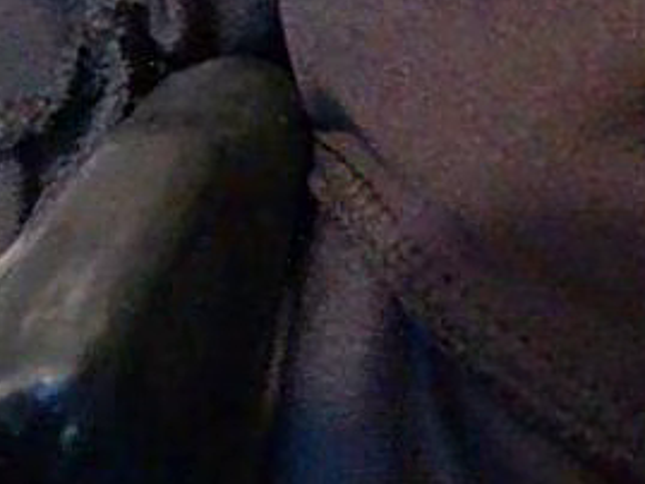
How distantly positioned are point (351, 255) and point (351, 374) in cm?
1.0

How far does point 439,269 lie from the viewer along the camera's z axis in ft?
0.270

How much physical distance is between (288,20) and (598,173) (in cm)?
3.0

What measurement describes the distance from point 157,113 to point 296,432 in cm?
2.9

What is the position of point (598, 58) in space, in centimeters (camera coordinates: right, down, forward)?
(2.2, -1.5, 7.6)

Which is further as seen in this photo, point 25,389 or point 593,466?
point 593,466

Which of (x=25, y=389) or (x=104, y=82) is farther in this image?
(x=104, y=82)

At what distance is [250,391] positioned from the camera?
8.2cm

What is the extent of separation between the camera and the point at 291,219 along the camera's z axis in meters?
0.086

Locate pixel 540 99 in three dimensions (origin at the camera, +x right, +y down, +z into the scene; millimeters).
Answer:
(18, -12, 78)

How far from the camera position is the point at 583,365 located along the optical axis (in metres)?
0.081

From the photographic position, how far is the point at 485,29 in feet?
0.259

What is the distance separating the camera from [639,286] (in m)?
0.081

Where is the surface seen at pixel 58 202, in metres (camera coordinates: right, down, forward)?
(-0.018, -0.003, 0.072)

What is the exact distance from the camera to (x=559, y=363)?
0.081 metres

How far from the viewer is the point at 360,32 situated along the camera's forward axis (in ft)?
0.271

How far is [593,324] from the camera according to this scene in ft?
0.266

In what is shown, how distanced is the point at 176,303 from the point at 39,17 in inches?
1.65

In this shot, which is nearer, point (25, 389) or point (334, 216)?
point (25, 389)

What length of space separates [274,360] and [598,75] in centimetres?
3.6
